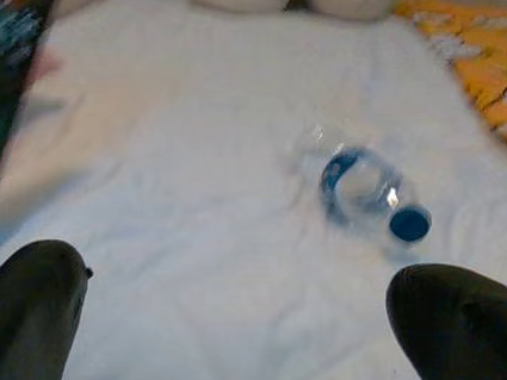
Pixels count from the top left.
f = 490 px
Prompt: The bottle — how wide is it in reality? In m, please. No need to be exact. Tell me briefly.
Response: Approximately 0.06 m.

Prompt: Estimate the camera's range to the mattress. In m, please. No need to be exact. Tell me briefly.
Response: Estimated at 0.33 m.

